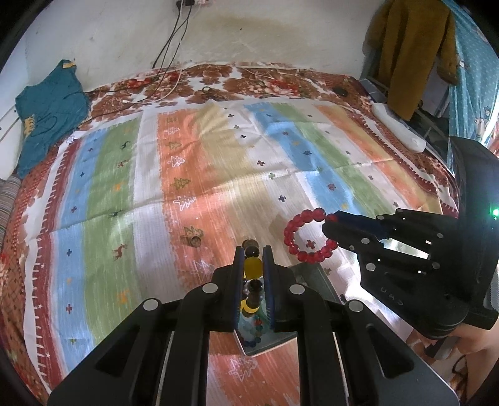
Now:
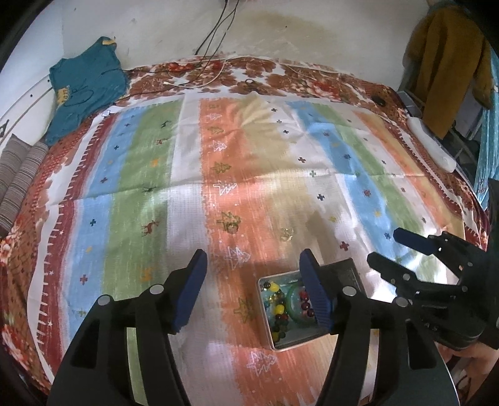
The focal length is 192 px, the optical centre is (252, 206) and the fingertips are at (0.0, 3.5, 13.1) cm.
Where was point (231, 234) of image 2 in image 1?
[195, 247]
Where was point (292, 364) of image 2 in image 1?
[273, 367]
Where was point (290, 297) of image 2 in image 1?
[261, 302]
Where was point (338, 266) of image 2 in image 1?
[304, 266]
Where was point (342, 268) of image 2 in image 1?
[308, 267]
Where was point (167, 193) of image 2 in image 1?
[131, 216]
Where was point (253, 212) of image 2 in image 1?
[215, 224]
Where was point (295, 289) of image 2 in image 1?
[263, 294]
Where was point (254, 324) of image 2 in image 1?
[229, 333]
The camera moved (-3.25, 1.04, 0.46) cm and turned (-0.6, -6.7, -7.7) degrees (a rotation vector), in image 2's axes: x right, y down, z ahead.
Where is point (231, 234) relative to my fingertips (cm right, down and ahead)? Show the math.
In image 1: (195, 247)
Lens distortion: too large to triangulate
Depth by eye ≈ 30.8 cm
Right of the camera ≈ -3.6 cm
Down from the camera ≈ 4.5 cm
From the fingertips = (right, down, depth) - fingertips = (-3.6, 4.5, 30.8) - (0.0, 3.5, 13.1) = (-3.6, 1.0, 17.7) cm
If I closed now, would that point be between the fingertips? no
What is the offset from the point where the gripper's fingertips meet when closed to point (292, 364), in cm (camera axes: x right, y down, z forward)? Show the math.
In image 1: (273, 367)
Lens distortion: too large to triangulate
Depth by eye ≈ 19.0 cm
Right of the camera ≈ 5.3 cm
Down from the camera ≈ 21.4 cm
From the fingertips = (right, down, depth) - fingertips = (5.3, 21.4, 19.0) - (0.0, 3.5, 13.1) = (5.3, 17.9, 5.9) cm
If I closed now, would that point be between the fingertips? no
